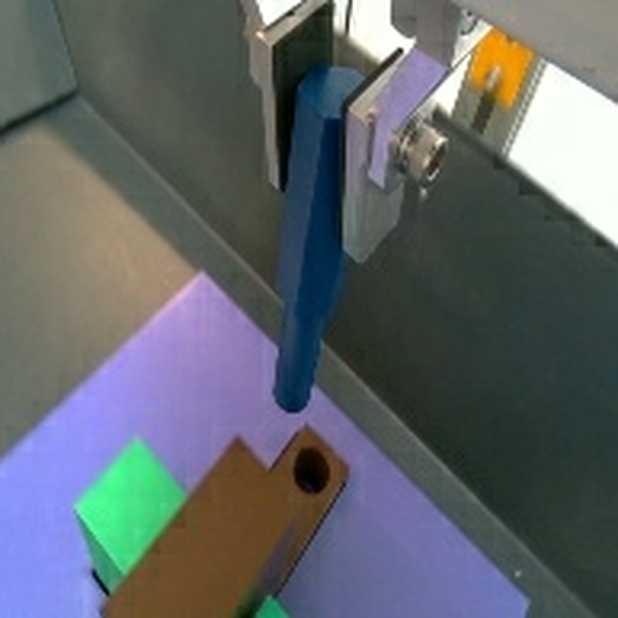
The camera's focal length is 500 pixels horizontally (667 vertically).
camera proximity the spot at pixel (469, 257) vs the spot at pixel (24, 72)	The spot at pixel (469, 257).
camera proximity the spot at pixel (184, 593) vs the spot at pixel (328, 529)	The spot at pixel (184, 593).
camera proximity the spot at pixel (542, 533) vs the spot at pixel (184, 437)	The spot at pixel (184, 437).
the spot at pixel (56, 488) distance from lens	0.238 m.
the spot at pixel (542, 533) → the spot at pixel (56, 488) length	0.283 m.
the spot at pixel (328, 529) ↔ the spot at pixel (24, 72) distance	0.392 m.
